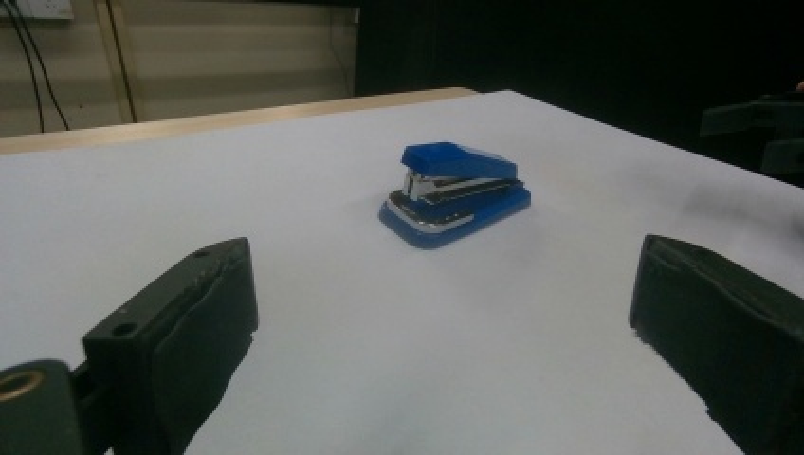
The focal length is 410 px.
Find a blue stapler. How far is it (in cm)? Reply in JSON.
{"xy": [461, 192], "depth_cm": 30.6}
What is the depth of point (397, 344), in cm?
20.9
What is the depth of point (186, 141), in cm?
37.2
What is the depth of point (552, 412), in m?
0.187
